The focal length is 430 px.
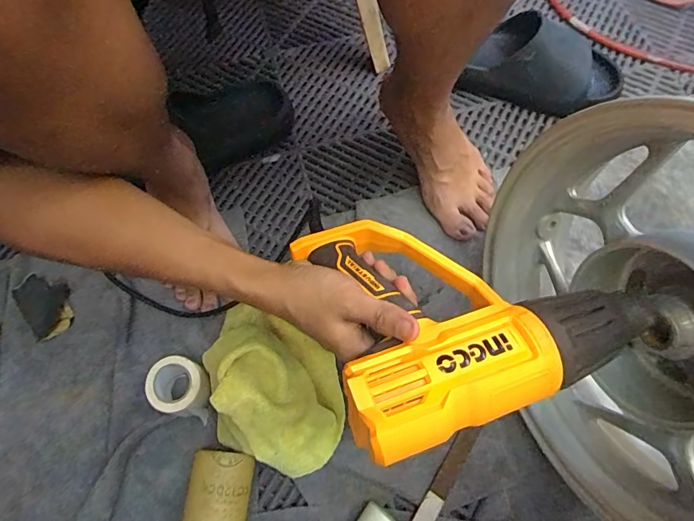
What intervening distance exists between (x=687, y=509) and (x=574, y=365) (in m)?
0.187

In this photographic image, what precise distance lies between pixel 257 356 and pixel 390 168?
0.330 meters

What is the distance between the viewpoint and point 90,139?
26.1cm

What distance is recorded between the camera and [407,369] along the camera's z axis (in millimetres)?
289

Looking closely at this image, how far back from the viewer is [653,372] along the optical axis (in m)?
0.395

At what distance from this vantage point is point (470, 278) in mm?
358

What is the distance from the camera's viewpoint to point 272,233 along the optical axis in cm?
59.8

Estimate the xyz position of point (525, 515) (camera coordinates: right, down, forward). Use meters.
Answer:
(0.194, 0.277, 0.466)

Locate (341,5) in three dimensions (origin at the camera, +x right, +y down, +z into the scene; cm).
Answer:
(-0.9, -44.3, 74.4)

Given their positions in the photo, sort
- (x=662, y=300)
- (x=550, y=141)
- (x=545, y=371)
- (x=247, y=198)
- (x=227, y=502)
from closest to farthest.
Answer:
1. (x=545, y=371)
2. (x=662, y=300)
3. (x=550, y=141)
4. (x=227, y=502)
5. (x=247, y=198)

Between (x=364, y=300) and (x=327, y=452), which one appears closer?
(x=364, y=300)

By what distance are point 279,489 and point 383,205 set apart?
0.377 metres

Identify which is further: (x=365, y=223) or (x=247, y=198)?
(x=247, y=198)

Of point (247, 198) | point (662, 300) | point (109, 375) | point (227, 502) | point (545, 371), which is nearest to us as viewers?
point (545, 371)

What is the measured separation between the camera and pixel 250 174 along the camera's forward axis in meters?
0.633

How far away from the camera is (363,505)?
1.525 ft

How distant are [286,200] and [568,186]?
1.199 ft

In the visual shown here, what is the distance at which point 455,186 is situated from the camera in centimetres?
57.3

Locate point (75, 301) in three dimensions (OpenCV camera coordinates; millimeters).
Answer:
(-363, 55, 573)

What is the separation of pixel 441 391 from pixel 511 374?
5.0 cm

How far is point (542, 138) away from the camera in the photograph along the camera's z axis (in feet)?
1.218

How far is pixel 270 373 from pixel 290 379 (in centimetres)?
2.1

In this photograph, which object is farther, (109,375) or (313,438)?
(109,375)
